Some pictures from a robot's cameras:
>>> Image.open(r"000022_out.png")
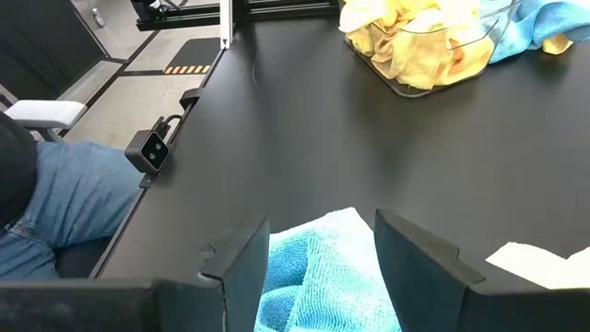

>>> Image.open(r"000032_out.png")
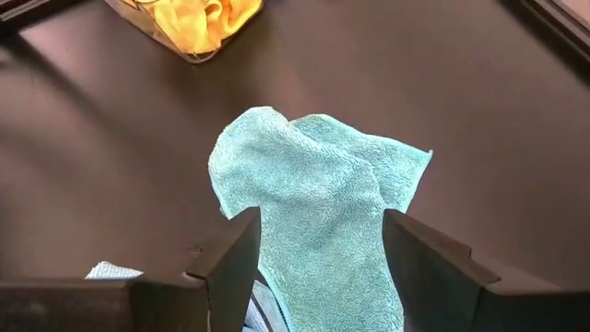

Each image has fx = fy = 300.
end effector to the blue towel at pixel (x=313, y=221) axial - 6 in
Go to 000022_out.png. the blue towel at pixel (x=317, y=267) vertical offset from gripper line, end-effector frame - 2 in down
